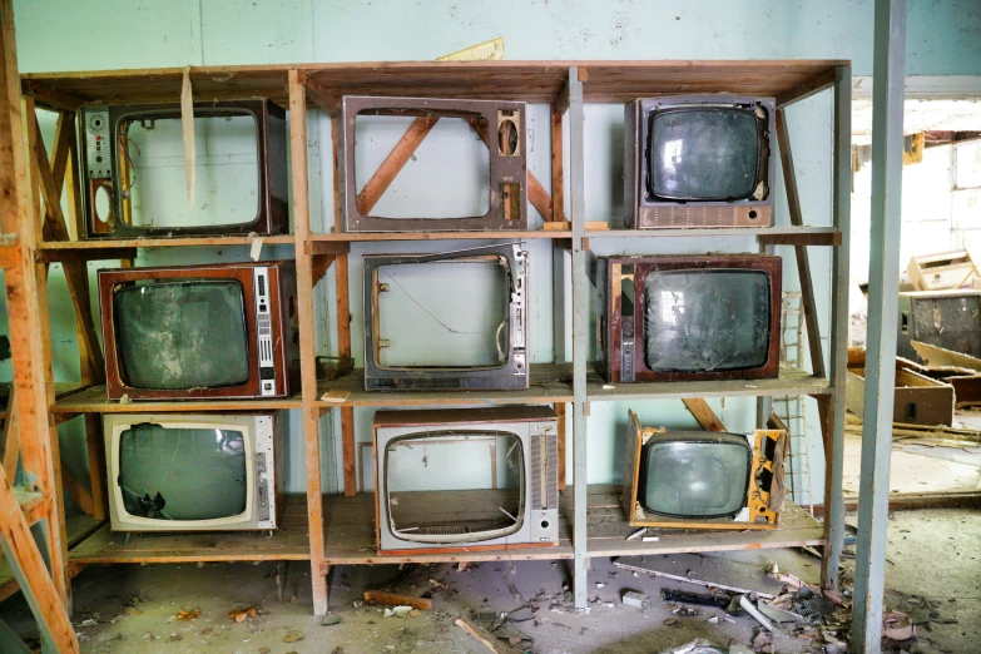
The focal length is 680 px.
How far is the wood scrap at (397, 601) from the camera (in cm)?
244.1
